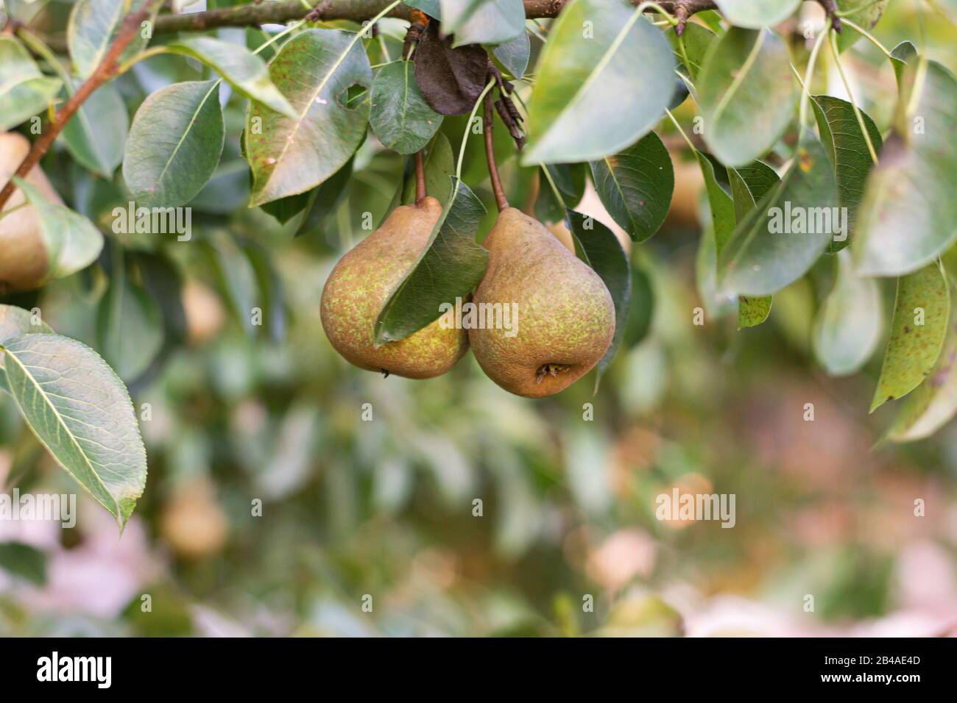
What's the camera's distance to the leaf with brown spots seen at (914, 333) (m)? around 0.602 m
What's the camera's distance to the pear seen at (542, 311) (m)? around 0.571 m
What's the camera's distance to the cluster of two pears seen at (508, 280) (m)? around 0.584 m
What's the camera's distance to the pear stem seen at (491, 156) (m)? around 0.610 m
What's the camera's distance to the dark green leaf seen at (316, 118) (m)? around 0.597 m
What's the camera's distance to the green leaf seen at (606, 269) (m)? around 0.672 m
